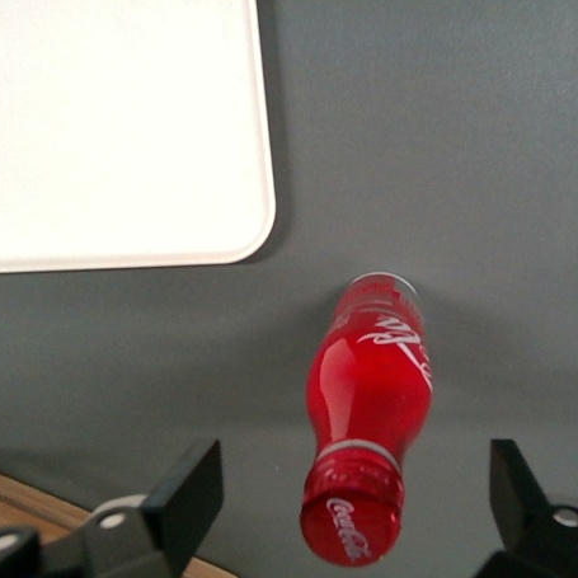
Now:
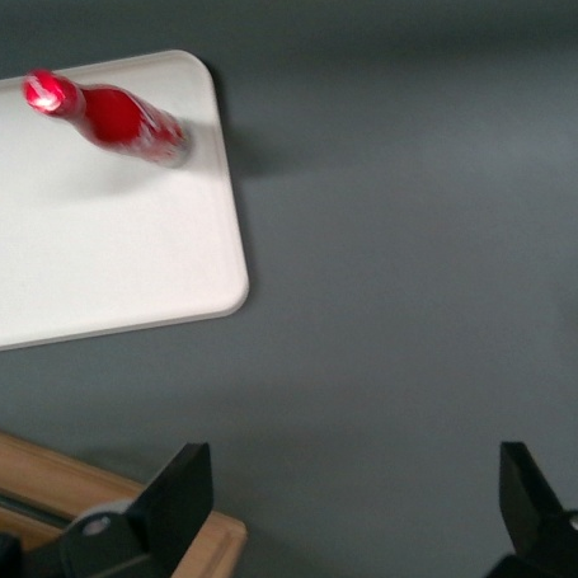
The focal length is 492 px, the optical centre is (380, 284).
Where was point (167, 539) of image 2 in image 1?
on the gripper
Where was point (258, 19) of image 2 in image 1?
out of view
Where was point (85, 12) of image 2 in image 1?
out of view
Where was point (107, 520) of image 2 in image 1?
on the gripper
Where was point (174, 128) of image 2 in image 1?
out of view
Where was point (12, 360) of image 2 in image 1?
out of view
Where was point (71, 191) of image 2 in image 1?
out of view
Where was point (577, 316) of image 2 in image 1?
out of view
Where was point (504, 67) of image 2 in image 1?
out of view
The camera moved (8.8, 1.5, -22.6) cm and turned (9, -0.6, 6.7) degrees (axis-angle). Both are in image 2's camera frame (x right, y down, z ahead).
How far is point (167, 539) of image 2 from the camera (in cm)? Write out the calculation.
Same point in image 1: it moves with the camera, so can't triangulate
Estimated depth ≈ 11.2 cm
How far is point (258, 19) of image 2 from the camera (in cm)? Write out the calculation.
Same point in image 1: out of view, so can't triangulate
Estimated depth ≈ 49.6 cm
